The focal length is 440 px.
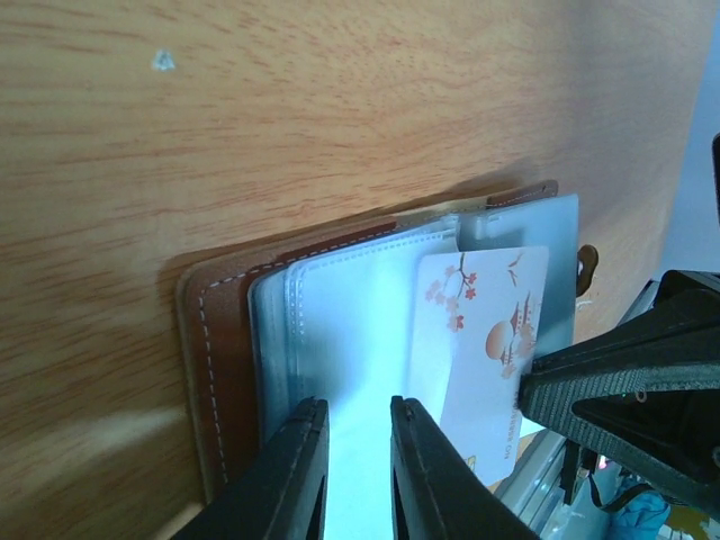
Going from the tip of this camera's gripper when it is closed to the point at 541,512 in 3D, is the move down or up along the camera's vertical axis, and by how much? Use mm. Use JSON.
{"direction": "down", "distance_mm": 149}

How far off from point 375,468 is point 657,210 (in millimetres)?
486

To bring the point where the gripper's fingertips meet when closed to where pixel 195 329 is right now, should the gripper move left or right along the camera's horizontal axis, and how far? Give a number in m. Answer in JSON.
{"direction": "left", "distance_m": 0.028}

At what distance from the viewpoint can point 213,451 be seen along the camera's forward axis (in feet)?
0.274

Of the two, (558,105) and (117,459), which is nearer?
(117,459)

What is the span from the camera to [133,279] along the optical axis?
0.068 m

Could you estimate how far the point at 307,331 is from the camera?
9.0 centimetres

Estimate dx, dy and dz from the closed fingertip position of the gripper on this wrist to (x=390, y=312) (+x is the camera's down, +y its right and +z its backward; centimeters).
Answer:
(-2.3, 0.8, -1.3)

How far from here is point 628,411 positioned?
161 mm

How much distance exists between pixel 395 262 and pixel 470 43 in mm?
70

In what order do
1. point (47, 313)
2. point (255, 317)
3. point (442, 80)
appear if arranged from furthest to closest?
1. point (442, 80)
2. point (255, 317)
3. point (47, 313)

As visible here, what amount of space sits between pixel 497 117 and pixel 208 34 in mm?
107

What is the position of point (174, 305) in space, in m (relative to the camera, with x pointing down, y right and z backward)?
(0.007, -0.031, -0.074)

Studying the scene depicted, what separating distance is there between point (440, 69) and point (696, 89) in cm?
54.8

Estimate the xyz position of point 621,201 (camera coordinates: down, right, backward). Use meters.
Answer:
(-0.048, 0.196, -0.322)

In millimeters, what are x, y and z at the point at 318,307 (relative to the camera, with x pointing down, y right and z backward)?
(8, -8, -91)

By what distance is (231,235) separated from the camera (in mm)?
80

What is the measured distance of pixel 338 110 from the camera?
0.093m

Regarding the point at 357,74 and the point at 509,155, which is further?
the point at 509,155

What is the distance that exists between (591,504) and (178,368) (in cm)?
55.5

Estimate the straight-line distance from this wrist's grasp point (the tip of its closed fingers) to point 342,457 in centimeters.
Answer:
1.8

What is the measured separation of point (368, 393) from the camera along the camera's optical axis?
0.357 ft

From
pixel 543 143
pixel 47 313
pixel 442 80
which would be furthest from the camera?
pixel 543 143

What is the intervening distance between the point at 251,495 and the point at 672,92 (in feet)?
1.552

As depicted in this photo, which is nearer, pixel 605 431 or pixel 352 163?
pixel 352 163

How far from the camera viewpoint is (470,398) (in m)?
0.137

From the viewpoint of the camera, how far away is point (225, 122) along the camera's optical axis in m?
0.074
